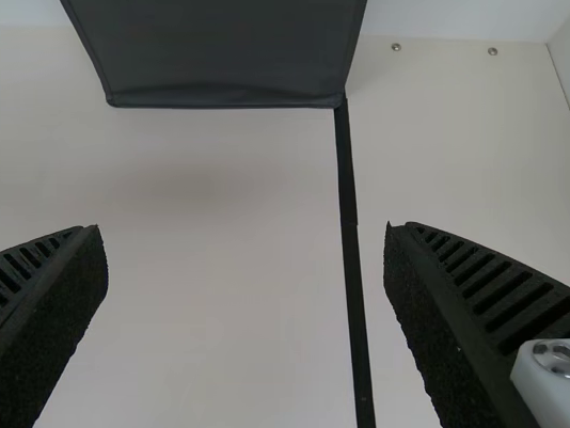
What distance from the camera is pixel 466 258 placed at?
96 millimetres

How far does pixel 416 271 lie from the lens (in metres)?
0.094

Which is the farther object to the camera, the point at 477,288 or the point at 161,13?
the point at 161,13

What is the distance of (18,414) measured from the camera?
73 millimetres

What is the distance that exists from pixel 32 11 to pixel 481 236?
0.638 metres

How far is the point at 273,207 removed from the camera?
474 mm

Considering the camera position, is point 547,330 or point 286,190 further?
point 286,190

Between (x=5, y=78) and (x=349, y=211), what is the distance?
1.539 ft

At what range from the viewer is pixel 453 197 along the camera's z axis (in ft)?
1.621

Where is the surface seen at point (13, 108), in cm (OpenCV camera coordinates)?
(-33.8, -13.2, 50.8)

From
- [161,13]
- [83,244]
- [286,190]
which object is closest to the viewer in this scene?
[83,244]

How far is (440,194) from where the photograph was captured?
495 mm

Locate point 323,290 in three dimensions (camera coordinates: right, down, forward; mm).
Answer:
(40, 80, 438)

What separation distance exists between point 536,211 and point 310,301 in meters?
0.291

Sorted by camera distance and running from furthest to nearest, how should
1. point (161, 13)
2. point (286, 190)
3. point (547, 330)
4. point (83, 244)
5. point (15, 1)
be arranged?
1. point (15, 1)
2. point (286, 190)
3. point (161, 13)
4. point (83, 244)
5. point (547, 330)

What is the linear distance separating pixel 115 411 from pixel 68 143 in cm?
30.6

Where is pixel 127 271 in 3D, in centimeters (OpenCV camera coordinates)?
(-16.4, 6.0, 43.3)

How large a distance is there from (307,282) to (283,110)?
0.223m

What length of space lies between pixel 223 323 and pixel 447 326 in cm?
36.2

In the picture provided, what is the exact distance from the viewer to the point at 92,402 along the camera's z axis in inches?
14.95

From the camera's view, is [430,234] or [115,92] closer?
[430,234]

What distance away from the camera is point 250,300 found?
0.429 metres

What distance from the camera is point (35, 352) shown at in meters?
0.079
